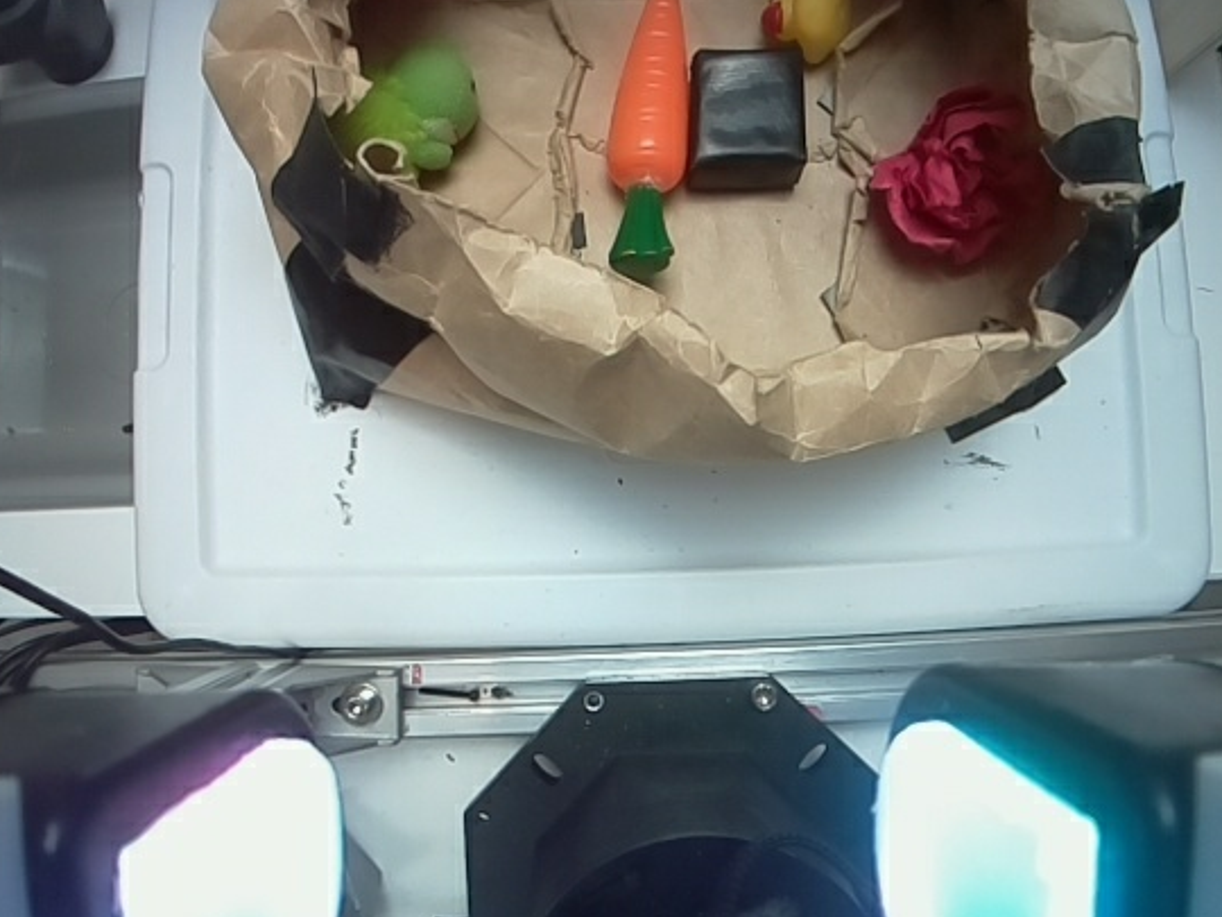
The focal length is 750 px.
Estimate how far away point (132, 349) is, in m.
0.297
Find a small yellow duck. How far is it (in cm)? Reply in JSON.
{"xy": [809, 12], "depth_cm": 27.5}
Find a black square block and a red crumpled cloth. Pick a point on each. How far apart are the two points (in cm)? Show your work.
Black square block: pixel (747, 114), depth ≈ 27.2 cm
Red crumpled cloth: pixel (949, 180), depth ≈ 25.8 cm
Difference across the image ≈ 7.5 cm
Depth difference = 27.2 − 25.8 = 1.4 cm
Total distance = √(difference across the image² + depth difference²) = √(7.5² + 1.4²) = 7.6 cm
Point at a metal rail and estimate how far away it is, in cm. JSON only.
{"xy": [799, 673], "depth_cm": 27.8}
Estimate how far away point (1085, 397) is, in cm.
28.1
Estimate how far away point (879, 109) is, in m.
0.291
